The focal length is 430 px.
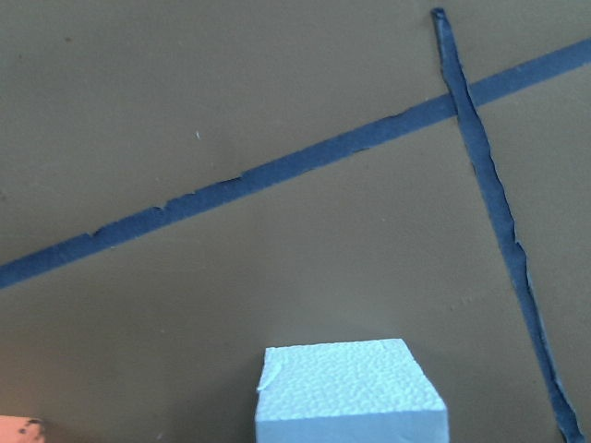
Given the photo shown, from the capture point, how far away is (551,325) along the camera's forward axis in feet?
0.62

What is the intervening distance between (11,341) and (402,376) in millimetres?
168

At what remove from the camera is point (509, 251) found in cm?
18.6

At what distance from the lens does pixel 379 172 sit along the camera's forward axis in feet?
0.60

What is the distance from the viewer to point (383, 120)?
0.592ft

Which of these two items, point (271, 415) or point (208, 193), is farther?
point (208, 193)

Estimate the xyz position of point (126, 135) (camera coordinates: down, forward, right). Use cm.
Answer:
(-3.7, 18.1, -7.1)

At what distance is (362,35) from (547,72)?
79 millimetres

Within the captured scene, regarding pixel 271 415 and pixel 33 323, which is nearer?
pixel 271 415

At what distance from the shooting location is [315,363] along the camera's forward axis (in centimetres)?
16.9

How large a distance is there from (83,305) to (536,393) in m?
0.20

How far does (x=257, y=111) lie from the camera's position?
0.18 meters

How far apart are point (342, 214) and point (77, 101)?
12.1 cm

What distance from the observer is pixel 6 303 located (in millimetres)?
187

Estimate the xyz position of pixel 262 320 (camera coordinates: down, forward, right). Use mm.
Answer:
(42, 188, -15)

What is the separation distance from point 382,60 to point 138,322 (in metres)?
0.15

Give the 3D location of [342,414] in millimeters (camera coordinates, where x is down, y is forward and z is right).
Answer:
(58, 130, 14)

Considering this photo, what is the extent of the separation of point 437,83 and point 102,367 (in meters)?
0.19

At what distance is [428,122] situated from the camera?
181mm

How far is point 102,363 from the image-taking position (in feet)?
0.62

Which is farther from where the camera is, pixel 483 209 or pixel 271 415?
pixel 483 209
